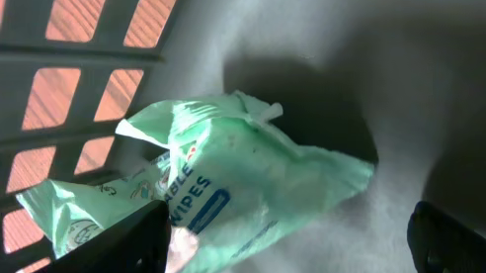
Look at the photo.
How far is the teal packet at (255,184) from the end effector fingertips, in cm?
The gap is 1.4 cm.
